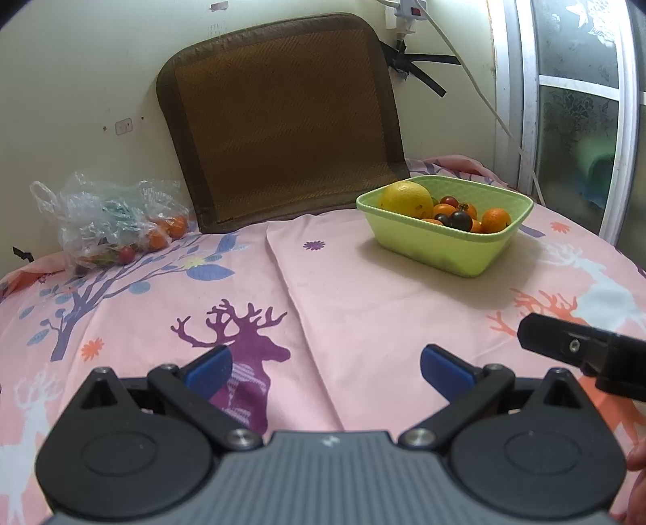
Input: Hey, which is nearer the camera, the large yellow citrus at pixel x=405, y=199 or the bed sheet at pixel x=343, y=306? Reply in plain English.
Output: Going with the bed sheet.
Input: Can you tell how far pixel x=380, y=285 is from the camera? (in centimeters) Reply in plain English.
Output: Depth: 27.0 cm.
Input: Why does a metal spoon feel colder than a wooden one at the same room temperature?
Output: Metal conducts heat away from your hand faster than wood does.
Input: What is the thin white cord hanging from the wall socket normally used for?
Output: Carrying electrical power
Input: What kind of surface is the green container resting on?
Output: It is resting on a pink cloth printed with deer, branches and flowers.
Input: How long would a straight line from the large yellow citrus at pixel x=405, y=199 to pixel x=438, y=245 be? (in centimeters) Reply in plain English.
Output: That's roughly 7.0 cm.
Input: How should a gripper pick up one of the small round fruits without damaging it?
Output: Grip gently to avoid bruising it
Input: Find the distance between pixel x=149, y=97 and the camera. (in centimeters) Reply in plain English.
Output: That's 36.0 cm.
